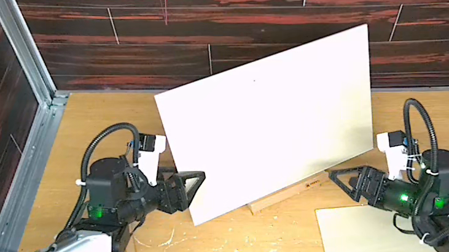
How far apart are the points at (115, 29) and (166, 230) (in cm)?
49.4
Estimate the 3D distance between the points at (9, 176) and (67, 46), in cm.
35.3
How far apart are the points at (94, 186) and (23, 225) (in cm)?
40.9
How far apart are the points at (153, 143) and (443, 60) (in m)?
0.805
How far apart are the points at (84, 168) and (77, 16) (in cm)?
50.8
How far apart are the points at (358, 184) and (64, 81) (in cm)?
85.5
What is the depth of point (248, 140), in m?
0.825
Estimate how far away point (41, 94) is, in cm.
122.7
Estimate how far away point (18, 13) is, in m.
1.056
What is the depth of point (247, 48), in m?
1.117
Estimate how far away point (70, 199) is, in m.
0.714
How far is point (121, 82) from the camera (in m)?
1.223
